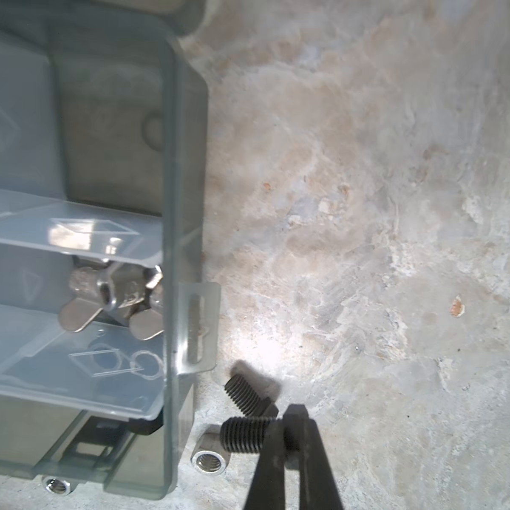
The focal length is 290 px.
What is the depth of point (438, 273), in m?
0.155
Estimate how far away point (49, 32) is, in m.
0.114
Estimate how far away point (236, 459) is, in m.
0.211
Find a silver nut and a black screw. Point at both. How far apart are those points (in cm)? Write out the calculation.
Silver nut: pixel (210, 455), depth ≈ 20.2 cm
Black screw: pixel (255, 406), depth ≈ 17.7 cm
Offset in the image plane ≈ 5.5 cm
Depth offset = 20.2 - 17.7 = 2.5 cm
Straight-line distance = √(offset in the image plane² + depth offset²) = √(5.5² + 2.5²) = 6.0 cm
